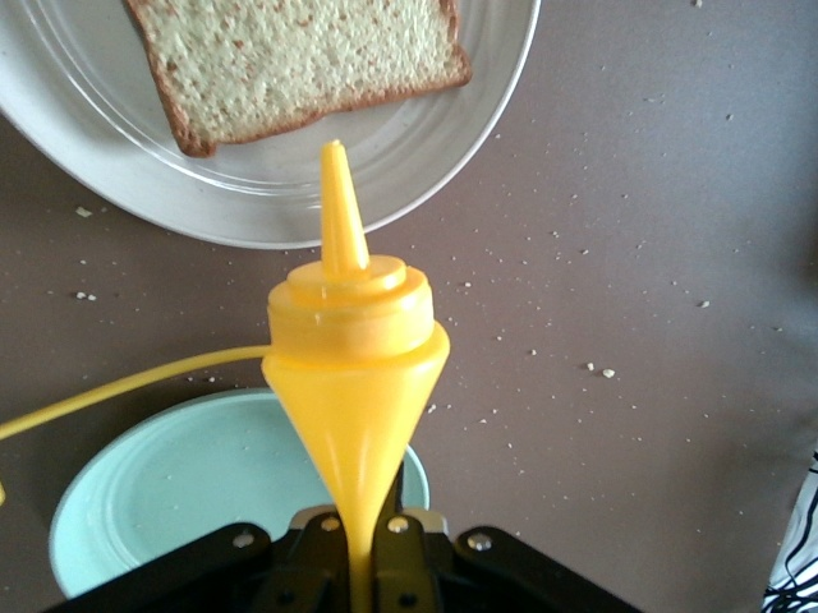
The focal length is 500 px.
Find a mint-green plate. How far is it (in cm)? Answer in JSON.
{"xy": [220, 460], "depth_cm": 26.9}
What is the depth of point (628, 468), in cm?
38.7
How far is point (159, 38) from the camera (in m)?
0.16
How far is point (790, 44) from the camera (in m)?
0.26
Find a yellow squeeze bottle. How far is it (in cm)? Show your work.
Position in the image: (353, 363)
Opposite edges: (270, 353), (425, 400)
Apparent size = √((425 − 270)² + (400 − 353)²) = 162 px
Physical size ≈ 3.9 cm
Depth = focal length × physical size / apparent size = 500 × 3.9 / 162 = 12.0 cm
